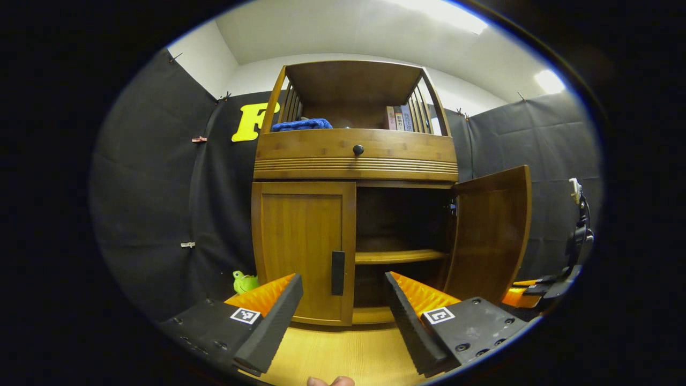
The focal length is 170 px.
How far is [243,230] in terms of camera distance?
2.715 ft

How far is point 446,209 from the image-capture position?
421mm

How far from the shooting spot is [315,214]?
41.8 cm

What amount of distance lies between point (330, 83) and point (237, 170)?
0.717m

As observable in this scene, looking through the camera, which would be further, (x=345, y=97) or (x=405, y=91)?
(x=345, y=97)

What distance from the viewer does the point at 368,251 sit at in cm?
45.1

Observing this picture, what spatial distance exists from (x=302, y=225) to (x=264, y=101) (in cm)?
101.7

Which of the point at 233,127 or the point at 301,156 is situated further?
the point at 233,127

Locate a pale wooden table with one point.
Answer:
(343, 354)

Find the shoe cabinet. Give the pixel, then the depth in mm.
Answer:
(355, 161), 412 mm

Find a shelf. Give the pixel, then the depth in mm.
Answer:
(399, 256), 392 mm

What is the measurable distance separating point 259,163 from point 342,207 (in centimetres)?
26.2

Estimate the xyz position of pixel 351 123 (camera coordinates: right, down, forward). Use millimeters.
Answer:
(50, -436, 831)

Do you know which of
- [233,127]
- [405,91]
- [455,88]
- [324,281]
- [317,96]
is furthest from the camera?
[455,88]

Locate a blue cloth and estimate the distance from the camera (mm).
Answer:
(301,124), 471 mm

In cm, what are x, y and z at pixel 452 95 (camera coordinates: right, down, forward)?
(98.5, -101.5, 104.0)

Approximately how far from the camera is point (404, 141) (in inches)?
15.97

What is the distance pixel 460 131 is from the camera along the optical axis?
957 millimetres

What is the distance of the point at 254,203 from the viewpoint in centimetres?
41.6

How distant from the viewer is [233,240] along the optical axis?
0.818 metres

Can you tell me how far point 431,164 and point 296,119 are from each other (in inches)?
25.88

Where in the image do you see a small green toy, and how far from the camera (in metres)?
(244, 281), 0.503 metres
